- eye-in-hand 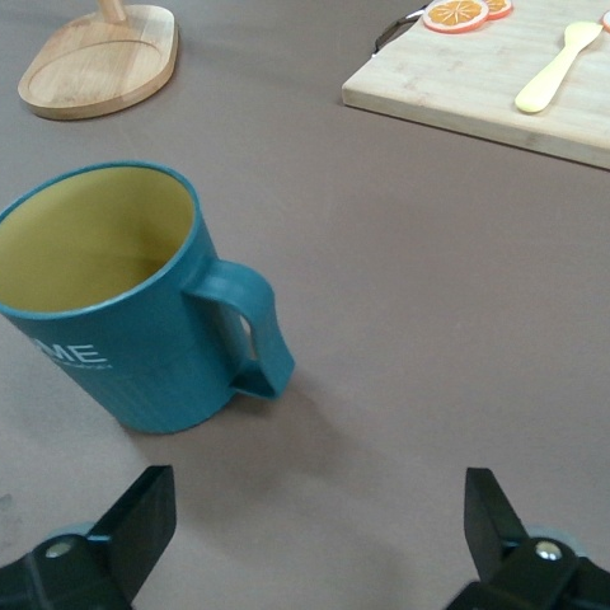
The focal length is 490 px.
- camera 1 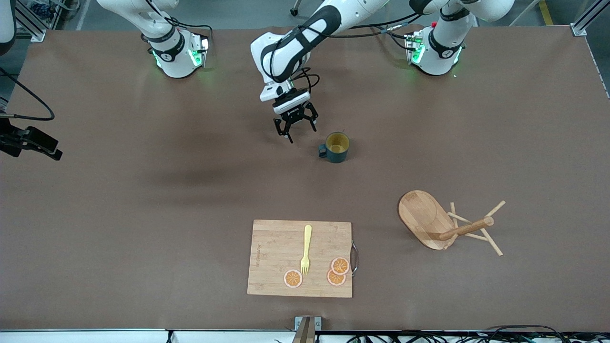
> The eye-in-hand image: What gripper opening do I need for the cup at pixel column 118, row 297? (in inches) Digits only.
3.1
